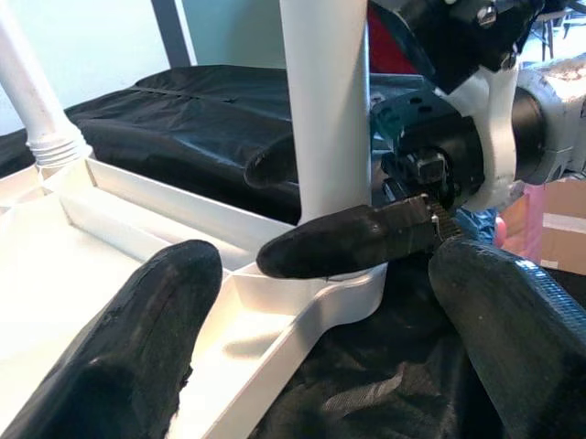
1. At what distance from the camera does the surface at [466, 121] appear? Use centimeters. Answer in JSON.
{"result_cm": 15.2}
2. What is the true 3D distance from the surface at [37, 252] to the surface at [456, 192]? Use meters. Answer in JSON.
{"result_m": 0.286}
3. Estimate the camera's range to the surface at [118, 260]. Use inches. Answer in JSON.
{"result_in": 10.1}
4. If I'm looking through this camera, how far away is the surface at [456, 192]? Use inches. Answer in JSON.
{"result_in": 6.0}
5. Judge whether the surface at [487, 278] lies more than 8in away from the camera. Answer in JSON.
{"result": false}
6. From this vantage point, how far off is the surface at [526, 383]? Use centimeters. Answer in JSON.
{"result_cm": 6.7}
